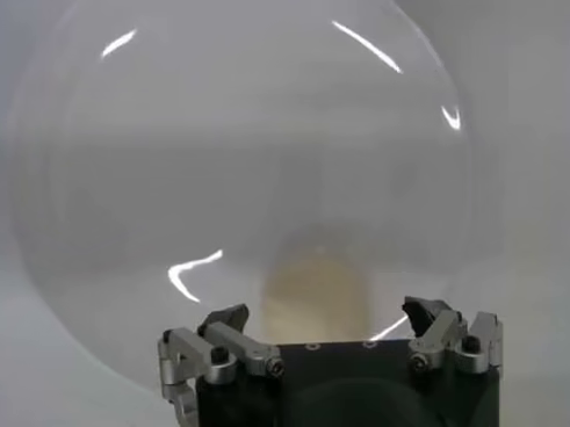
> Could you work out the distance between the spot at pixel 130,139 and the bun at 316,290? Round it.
0.17 m
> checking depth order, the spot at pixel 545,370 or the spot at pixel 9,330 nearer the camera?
The spot at pixel 9,330
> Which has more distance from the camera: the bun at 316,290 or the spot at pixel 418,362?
The bun at 316,290
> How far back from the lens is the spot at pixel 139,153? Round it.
0.27 m
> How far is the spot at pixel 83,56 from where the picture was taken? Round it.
0.25 m
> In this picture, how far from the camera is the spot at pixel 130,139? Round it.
0.27 m
